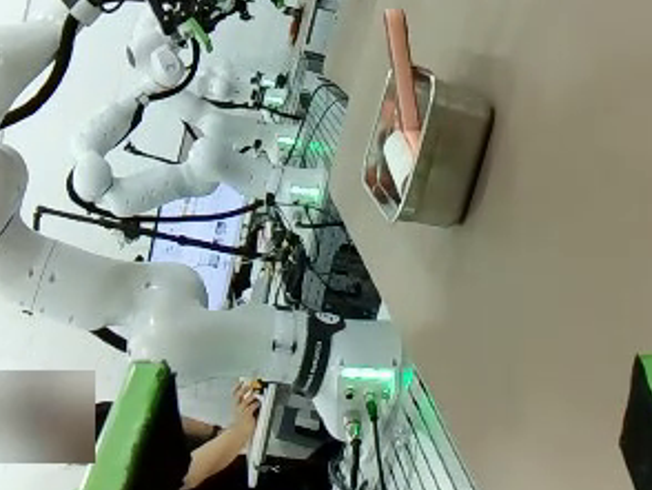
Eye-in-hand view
Question: closer to camera: the spot at pixel (287,355) or the spot at pixel (344,238)?
Answer: The spot at pixel (287,355)

Question: What's the range from the camera to the spot at pixel (602,404)?
Answer: 39.3 centimetres

Question: Please report the distance between the lens and the spot at pixel (455,256).
Answer: 64.9 centimetres

Question: Is it the spot at pixel (453,291) or the spot at pixel (302,389) that's farther from the camera?
Answer: The spot at pixel (302,389)

Question: How far does the spot at pixel (98,5) lie from the point of view of this shot?
Answer: 93.6 centimetres

